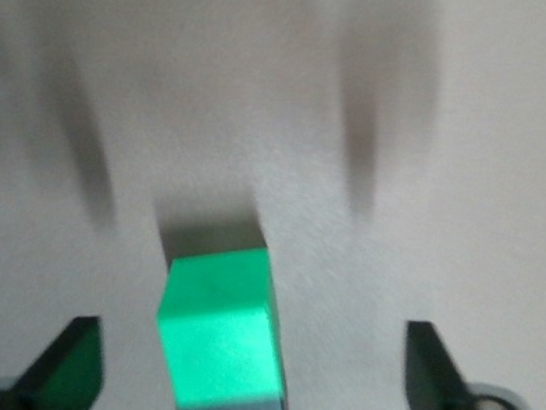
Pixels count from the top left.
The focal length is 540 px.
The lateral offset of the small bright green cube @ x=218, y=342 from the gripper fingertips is 0.4 inches left.
